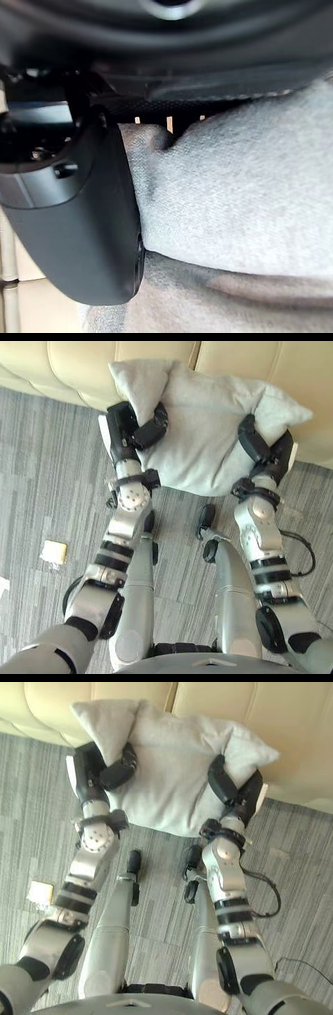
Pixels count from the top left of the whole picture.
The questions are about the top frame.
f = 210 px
What depth does the camera see point <279, 268> at? Reply in plain English.
2.9 inches from the camera.
Depth of point <196, 98> from the viewer? Reply in plain English.
2.6 inches from the camera.
How far from the camera would you say point <1, 220> is? Reply in plain English.
Estimated at 28.5 inches.
